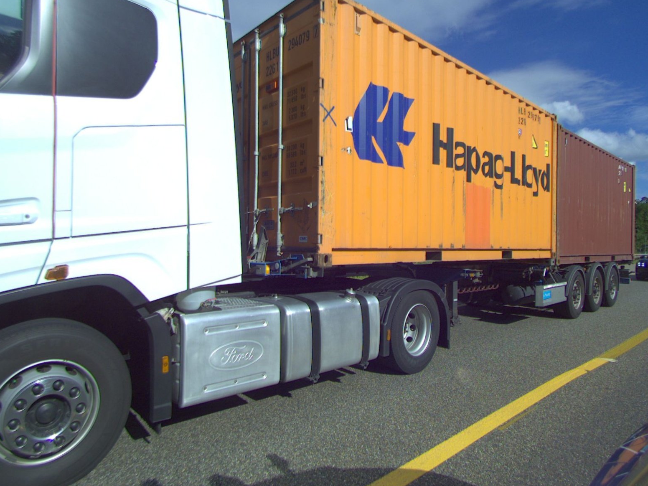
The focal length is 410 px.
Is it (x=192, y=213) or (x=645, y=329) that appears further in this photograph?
(x=645, y=329)

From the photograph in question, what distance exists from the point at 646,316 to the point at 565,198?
322cm

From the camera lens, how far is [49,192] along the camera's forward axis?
233 centimetres

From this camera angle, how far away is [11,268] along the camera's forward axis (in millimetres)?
2188

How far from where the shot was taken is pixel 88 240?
251 cm

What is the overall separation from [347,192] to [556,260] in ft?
18.3

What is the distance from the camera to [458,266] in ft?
22.2

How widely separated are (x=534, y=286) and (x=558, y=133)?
2.81 metres

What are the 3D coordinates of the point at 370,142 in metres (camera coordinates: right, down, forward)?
(0.47, -1.00, 4.32)

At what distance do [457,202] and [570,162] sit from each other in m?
4.32

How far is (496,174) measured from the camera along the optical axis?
6267mm

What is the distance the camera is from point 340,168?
4.03 meters

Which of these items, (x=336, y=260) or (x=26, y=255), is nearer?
(x=26, y=255)

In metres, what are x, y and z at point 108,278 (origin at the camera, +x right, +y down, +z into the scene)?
(-1.34, 0.21, 2.51)

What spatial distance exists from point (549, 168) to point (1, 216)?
797 cm

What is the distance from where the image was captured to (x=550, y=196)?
7737mm

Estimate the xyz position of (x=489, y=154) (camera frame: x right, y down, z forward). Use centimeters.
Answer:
(240, -125, 620)

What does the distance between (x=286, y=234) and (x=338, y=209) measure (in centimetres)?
65

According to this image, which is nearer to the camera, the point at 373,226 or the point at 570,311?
the point at 373,226

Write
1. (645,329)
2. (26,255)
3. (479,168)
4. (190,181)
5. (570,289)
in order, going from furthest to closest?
(570,289), (645,329), (479,168), (190,181), (26,255)

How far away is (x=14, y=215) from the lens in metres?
2.21

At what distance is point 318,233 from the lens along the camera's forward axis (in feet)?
13.2

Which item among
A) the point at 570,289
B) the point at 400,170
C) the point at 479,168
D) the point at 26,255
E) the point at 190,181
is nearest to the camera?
the point at 26,255
